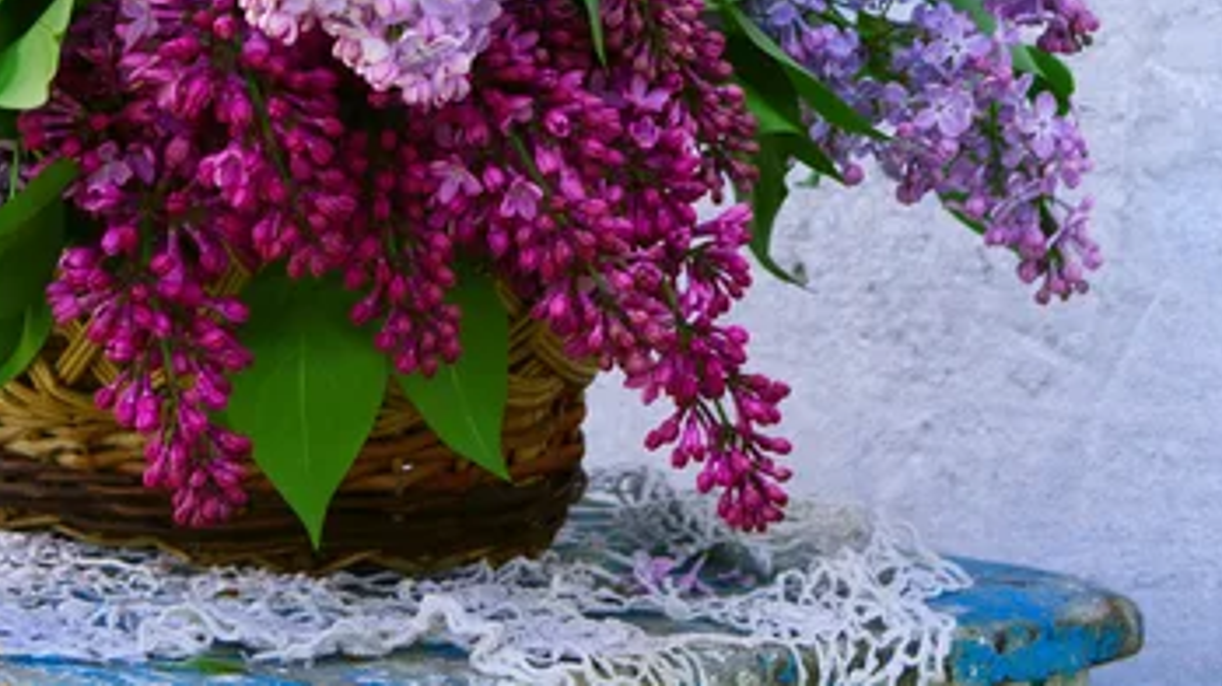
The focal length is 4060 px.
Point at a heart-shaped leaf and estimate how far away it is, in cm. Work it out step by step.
Location: (306, 390)
Endpoints: (299, 281), (313, 540)
Span in the image = sqrt((313 - 299)**2 + (540 - 281)**2) = 259 px
Actual span ~ 7.9 cm
Depth = focal length * actual span / span in the image = 4060 * 7.9 / 259 = 123.8 cm
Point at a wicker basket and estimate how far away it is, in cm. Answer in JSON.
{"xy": [365, 516], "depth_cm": 132.1}
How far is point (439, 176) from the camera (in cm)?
117.2
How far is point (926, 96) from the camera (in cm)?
131.8
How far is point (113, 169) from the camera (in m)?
1.20
